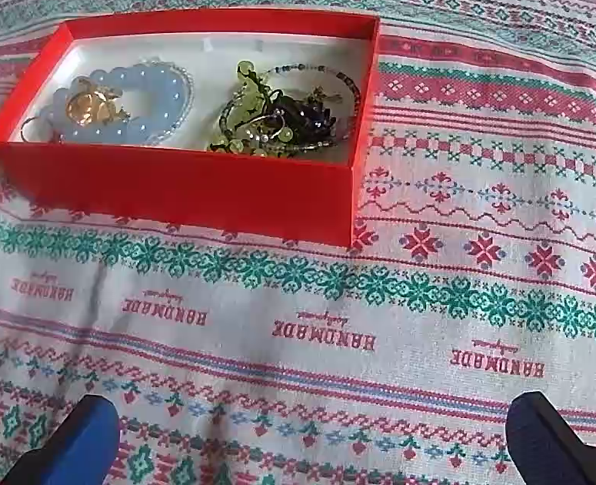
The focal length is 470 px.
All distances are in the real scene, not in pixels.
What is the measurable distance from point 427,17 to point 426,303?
0.19 m

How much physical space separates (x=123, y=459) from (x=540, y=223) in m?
0.21

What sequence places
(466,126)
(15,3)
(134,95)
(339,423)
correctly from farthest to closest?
(15,3) → (466,126) → (134,95) → (339,423)

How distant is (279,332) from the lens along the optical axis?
19.0 centimetres

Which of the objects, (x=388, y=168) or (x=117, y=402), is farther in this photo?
(x=388, y=168)

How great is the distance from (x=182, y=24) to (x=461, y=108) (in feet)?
0.51

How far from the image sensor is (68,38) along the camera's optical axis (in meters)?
0.24

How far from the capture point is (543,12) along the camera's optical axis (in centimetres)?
28.5

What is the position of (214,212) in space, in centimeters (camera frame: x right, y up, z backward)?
(-3.7, 1.3, -20.7)

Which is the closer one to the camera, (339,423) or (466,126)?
(339,423)

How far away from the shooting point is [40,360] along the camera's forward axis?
0.19m

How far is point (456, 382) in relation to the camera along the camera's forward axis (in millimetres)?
174

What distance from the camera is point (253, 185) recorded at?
0.598 ft

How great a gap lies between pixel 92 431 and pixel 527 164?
0.22 metres

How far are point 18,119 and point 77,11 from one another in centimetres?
13.7

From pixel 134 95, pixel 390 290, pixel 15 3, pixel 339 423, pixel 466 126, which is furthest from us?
pixel 15 3

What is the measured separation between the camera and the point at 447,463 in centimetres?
15.9

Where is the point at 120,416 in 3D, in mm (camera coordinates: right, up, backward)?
(-74, -71, -176)

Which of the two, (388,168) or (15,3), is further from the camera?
(15,3)

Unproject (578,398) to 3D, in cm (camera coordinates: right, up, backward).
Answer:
(11.7, -6.4, -16.5)

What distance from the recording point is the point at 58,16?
0.962ft

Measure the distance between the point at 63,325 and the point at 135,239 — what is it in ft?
0.18

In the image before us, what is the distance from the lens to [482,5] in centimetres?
29.0
